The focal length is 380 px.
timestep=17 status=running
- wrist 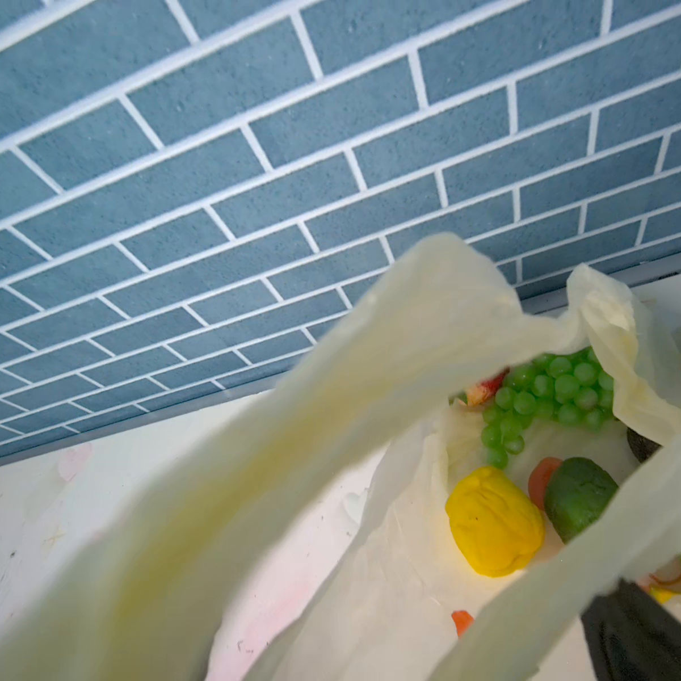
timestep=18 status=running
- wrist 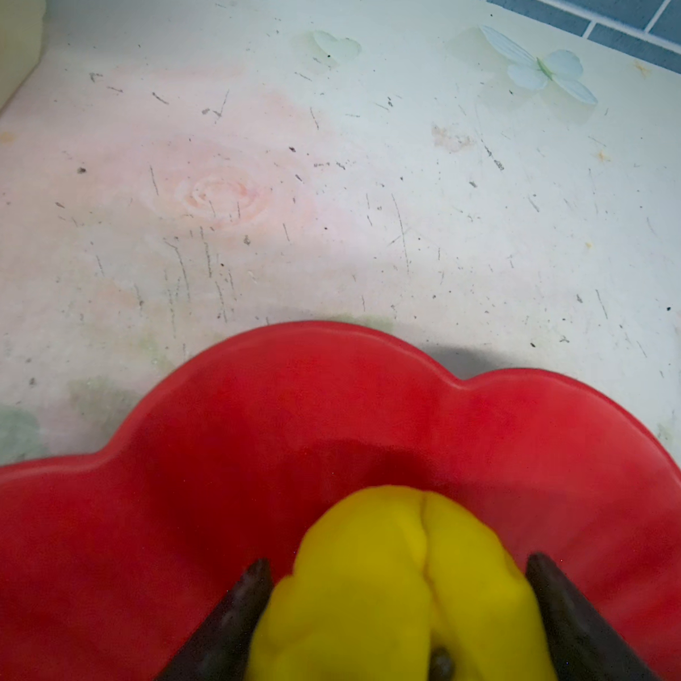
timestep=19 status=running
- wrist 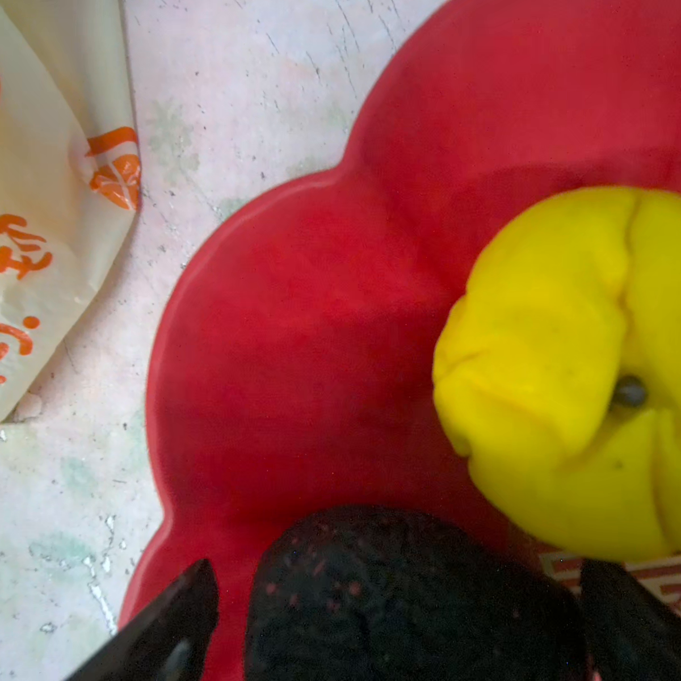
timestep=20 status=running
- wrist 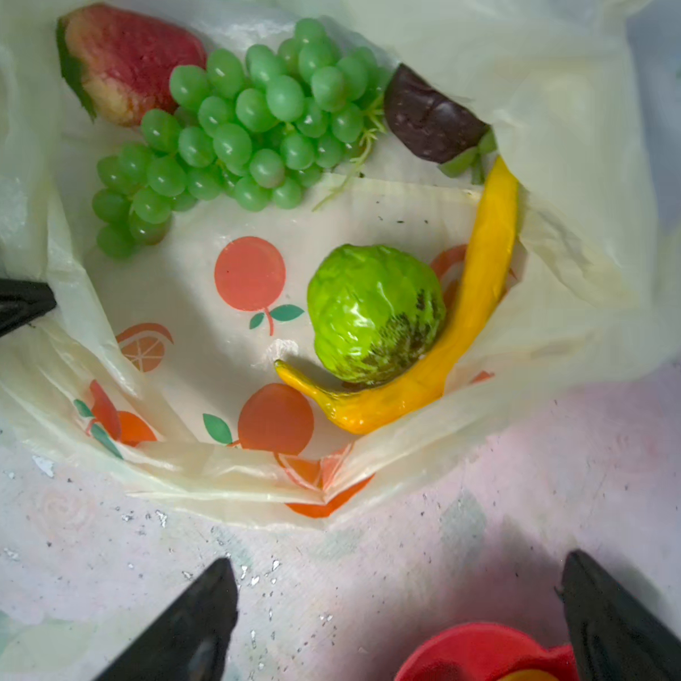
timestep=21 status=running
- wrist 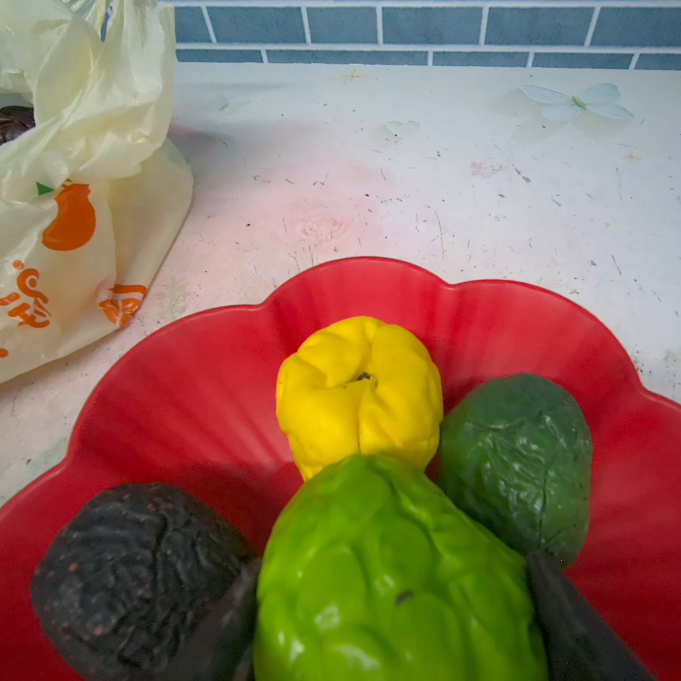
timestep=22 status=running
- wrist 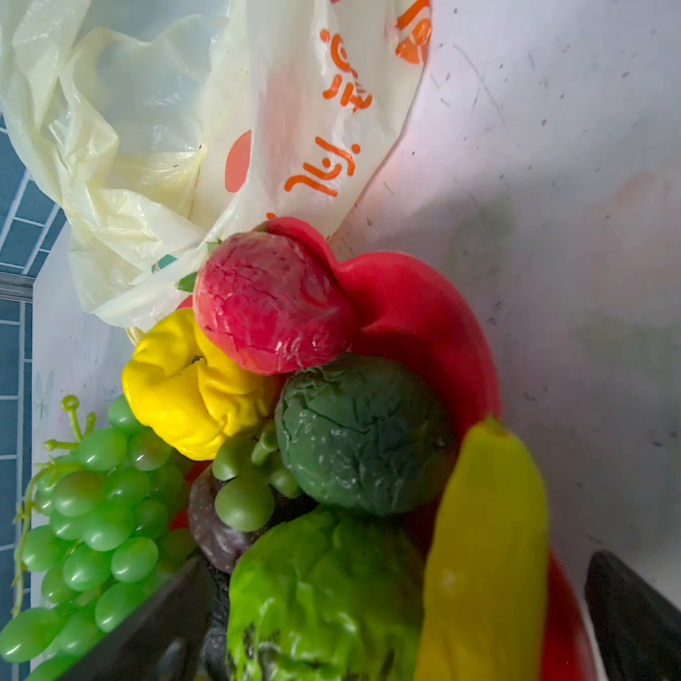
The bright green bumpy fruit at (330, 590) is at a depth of 4 in.
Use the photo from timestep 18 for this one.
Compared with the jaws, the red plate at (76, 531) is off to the left.
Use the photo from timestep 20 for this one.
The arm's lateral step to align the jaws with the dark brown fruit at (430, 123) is 1 in right.
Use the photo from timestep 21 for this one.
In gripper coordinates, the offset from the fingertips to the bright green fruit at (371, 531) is 0 in left, 1 in up and 0 in back.
